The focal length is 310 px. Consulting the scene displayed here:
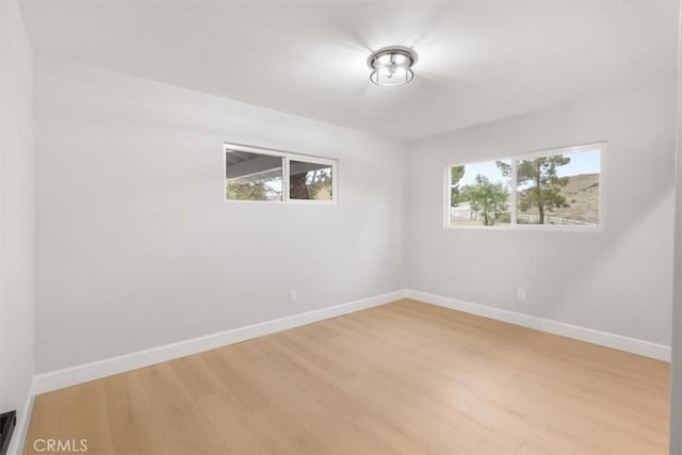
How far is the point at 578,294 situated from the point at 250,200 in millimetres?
3490

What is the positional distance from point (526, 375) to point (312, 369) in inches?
67.1

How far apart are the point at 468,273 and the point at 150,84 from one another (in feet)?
13.2

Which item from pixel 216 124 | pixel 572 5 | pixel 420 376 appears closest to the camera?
pixel 572 5

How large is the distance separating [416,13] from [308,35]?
0.68 meters

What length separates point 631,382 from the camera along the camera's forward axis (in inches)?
91.7

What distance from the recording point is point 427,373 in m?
2.48

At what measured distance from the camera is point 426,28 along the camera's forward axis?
1912 millimetres

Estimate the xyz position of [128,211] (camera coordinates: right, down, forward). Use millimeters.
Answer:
(-1715, -129, 2486)

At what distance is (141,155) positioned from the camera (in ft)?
8.34

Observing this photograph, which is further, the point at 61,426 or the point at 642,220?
the point at 642,220

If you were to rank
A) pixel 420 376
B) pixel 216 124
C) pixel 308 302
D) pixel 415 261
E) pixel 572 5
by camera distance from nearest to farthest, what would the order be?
pixel 572 5 < pixel 420 376 < pixel 216 124 < pixel 308 302 < pixel 415 261

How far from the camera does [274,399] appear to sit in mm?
2119

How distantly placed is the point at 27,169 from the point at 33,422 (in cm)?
156

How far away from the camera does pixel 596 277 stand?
9.95ft

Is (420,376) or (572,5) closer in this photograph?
(572,5)

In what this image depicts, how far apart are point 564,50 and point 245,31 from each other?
7.15 feet

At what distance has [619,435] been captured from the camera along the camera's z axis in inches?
69.4

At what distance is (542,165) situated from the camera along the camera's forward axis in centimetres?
348

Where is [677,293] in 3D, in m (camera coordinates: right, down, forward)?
(0.76, 0.15, 0.70)

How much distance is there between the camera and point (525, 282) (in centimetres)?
353

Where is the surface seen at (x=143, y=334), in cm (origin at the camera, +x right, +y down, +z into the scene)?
(-165, 89, 257)

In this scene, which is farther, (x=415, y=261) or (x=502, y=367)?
(x=415, y=261)
